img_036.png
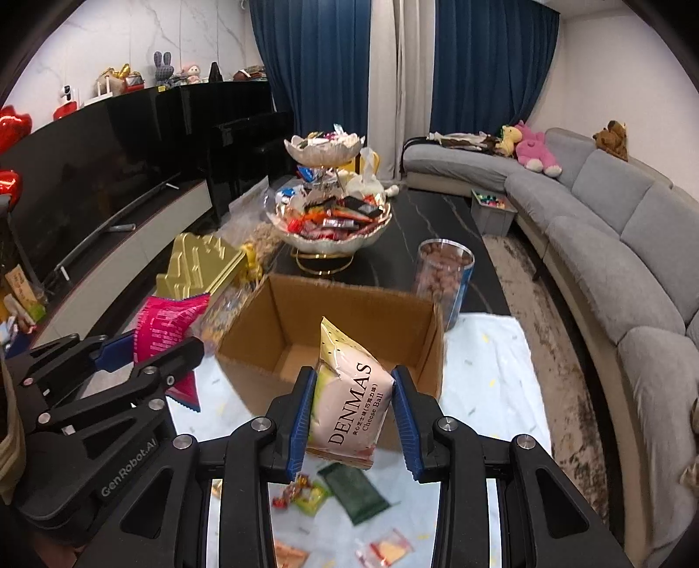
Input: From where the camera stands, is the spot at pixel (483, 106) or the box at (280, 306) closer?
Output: the box at (280, 306)
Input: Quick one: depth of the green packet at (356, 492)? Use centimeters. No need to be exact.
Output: 27 cm
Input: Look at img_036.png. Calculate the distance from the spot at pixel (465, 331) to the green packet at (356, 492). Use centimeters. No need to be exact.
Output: 33 cm
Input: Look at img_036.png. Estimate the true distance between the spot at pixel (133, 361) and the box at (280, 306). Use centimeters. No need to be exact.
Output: 27 cm
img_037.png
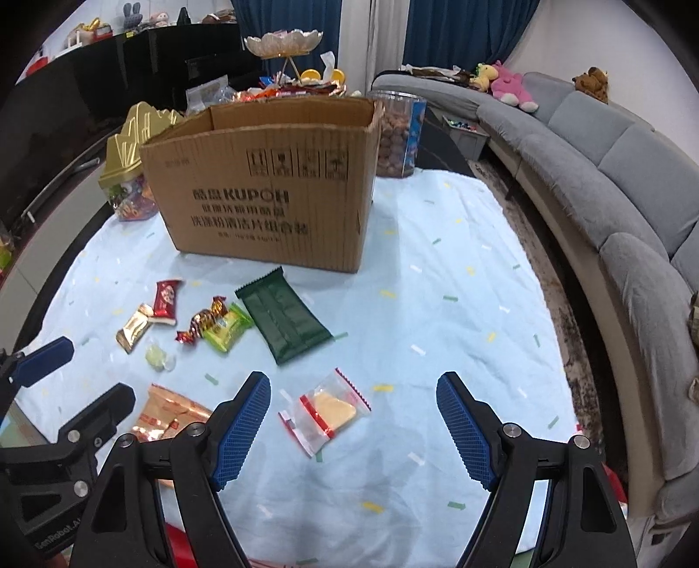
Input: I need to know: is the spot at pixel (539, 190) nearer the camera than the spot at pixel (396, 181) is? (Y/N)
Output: N
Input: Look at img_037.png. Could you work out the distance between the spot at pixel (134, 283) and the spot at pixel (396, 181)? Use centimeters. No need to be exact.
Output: 41 cm
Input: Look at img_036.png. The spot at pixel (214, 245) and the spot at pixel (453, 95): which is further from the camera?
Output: the spot at pixel (453, 95)
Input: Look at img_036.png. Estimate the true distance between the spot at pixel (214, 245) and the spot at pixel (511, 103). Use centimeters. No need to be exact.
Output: 278 cm
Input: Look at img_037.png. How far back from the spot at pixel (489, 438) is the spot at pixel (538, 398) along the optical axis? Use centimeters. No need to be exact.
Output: 13 cm
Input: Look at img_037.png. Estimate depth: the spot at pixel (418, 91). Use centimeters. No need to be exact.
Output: 137 cm
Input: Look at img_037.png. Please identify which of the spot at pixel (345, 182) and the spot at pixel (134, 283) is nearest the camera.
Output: the spot at pixel (345, 182)
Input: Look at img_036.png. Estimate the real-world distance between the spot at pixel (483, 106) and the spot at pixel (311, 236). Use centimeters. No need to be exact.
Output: 247 cm
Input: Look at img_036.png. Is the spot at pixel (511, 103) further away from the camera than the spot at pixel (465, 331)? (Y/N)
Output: Y
